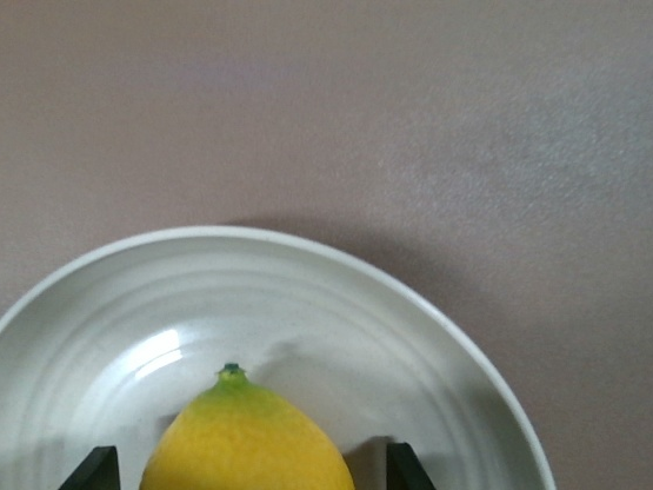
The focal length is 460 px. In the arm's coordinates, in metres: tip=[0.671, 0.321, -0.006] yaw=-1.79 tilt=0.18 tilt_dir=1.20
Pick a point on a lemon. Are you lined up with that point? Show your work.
Lemon: at (246, 483)
Going straight down, the gripper lands at: (254, 450)
Gap right in the picture ≈ 0.009 m
Gap up in the picture ≈ 0.012 m (measured in the arm's xy plane; from this camera angle, the point appears below the landing spot)
Picture right, in the arm's axes = (cos(yaw), sin(yaw)) = (cos(-1.79), sin(-1.79)) = (-0.217, -0.976)
Picture up, in the arm's axes = (-sin(yaw), cos(yaw)) = (0.976, -0.217)
Move = gap right * picture right + gap up * picture up = 0.009 * (-0.217, -0.976) + 0.012 * (0.976, -0.217) = (0.010, -0.011) m
New position = tip + move = (0.671, 0.321) + (0.010, -0.011) = (0.681, 0.310) m
Length of the move = sqrt(0.010^2 + (-0.011)^2) = 0.015 m
Lined up (within 0.02 m)? 0.015 < 0.02, so yes
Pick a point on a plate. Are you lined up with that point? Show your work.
Plate: at (94, 362)
Going straight down, the gripper lands at: (254, 450)
Gap right in the picture ≈ -0.053 m
Gap up in the picture ≈ 0.033 m
Picture right, in the arm's axes = (cos(yaw), sin(yaw)) = (cos(-1.79), sin(-1.79)) = (-0.217, -0.976)
Picture up, in the arm's axes = (-sin(yaw), cos(yaw)) = (0.976, -0.217)
Move = gap right * picture right + gap up * picture up = -0.053 * (-0.217, -0.976) + 0.033 * (0.976, -0.217) = (0.044, 0.045) m
New position = tip + move = (0.671, 0.321) + (0.044, 0.045) = (0.715, 0.366) m
Length of the move = sqrt(0.044^2 + 0.045^2) = 0.063 m
Lined up (within 0.02 m)? 0.063 >= 0.02, so no
